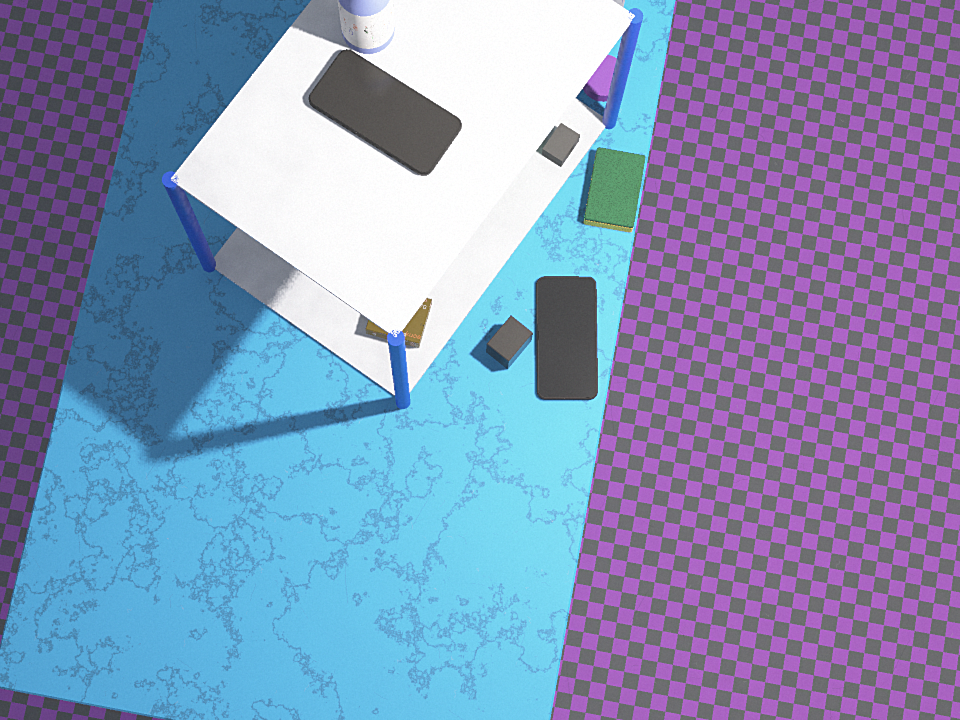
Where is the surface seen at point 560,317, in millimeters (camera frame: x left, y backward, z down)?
(-93, -2214, -49)

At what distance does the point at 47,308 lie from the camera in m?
2.964

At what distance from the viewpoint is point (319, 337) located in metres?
2.207

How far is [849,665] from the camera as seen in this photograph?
286.6 centimetres

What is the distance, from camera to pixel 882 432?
294.4 cm

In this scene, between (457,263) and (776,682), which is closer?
(457,263)

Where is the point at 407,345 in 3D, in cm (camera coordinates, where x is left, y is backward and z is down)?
(8.4, -220.7, -1.7)

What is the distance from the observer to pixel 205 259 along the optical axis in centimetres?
217.4

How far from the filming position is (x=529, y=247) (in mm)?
2240

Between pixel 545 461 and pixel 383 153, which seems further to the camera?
pixel 545 461

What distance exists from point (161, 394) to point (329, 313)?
0.700ft

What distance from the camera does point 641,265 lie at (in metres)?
2.995

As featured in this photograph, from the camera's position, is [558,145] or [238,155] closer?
[238,155]

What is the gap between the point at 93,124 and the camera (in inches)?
119.29

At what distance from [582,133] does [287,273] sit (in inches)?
15.18

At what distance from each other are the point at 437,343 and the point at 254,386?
0.708 feet

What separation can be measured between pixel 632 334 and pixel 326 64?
1130 millimetres
